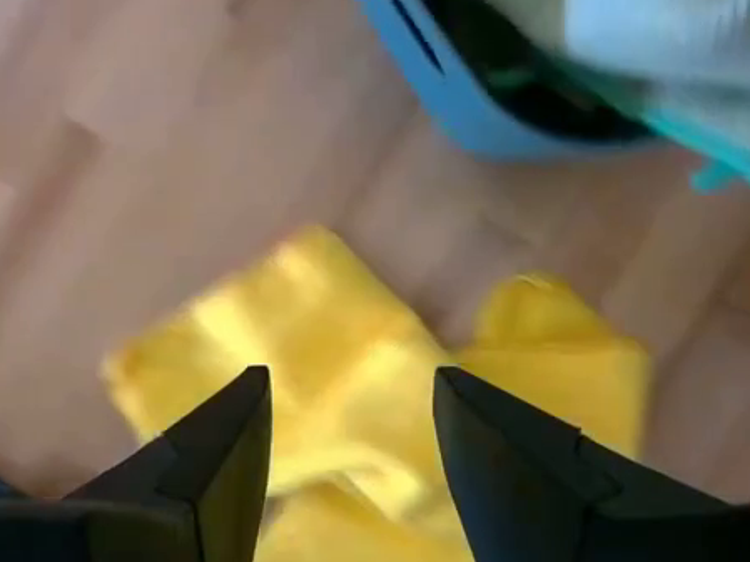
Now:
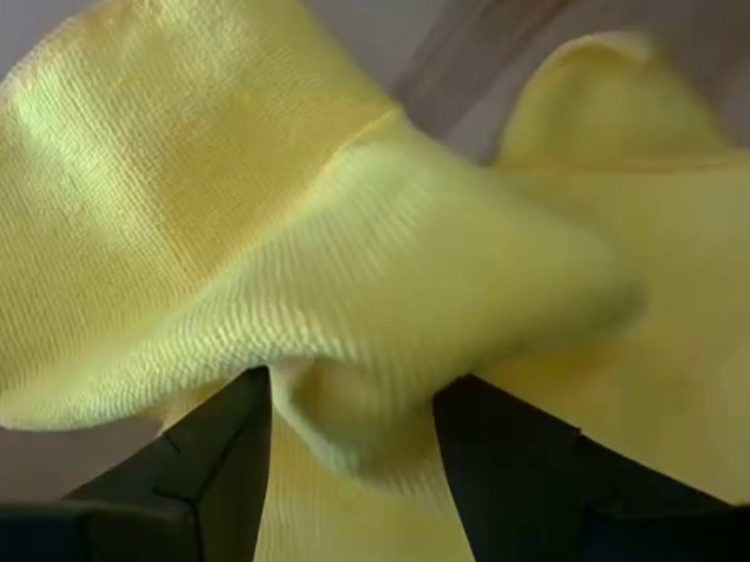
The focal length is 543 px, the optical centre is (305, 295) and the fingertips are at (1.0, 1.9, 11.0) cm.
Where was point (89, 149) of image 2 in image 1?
[244, 347]
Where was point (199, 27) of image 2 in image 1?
[306, 282]
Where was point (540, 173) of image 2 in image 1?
[498, 355]
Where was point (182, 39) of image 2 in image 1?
[298, 286]
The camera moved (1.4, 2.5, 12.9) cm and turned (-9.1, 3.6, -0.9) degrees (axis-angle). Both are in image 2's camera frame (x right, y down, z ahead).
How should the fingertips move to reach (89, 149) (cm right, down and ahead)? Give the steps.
In image 1: (244, 347)
Lens distortion: small
With the camera's turn undone = (244, 347) rotated by (9.1, -3.6, 0.9) degrees = (209, 259)
Shift in x = 209 - 89 = 120 px
Pixels from centre = 209 - 305 = -96 px
Depth = (focal length * move right - pixels from centre * move ahead) / shift = (543 * 1.4 - (-96) * 12.9) / 120 = (760.2 - (-1238.4)) / 120 = 1998.6 / 120 = 16.7 cm
Right of the camera = (x - centre x) * depth / focal length = (89 - 305) * 16.7 / 543 = -6.6 cm
Down from the camera = (y - centre y) * depth / focal length = (149 - 295) * 16.7 / 543 = -4.5 cm
From the fingertips = (right, down, depth) - fingertips = (-6.6, -4.5, 16.7) - (1.0, 1.9, 11.0) = (-7.6, -6.4, 5.7) cm
Is that point where the fingertips would close? no
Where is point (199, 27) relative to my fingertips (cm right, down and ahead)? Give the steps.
In image 1: (306, 282)
Lens distortion: small
With the camera's turn undone = (306, 282) rotated by (9.1, -3.6, 0.9) degrees = (272, 194)
Shift in y = 194 - 27 = 167 px
Pixels from centre = 194 - 295 = -101 px
Depth = (focal length * move down - pixels from centre * move ahead) / shift = (543 * 2.5 - (-101) * 12.9) / 167 = (1357.5 - (-1302.9)) / 167 = 2660.4 / 167 = 15.9 cm
Right of the camera = (x - centre x) * depth / focal length = (199 - 305) * 15.9 / 543 = -3.1 cm
Down from the camera = (y - centre y) * depth / focal length = (27 - 295) * 15.9 / 543 = -7.8 cm
From the fingertips = (right, down, depth) - fingertips = (-3.1, -7.8, 15.9) - (1.0, 1.9, 11.0) = (-4.1, -9.7, 4.9) cm
Is that point where the fingertips would close? no
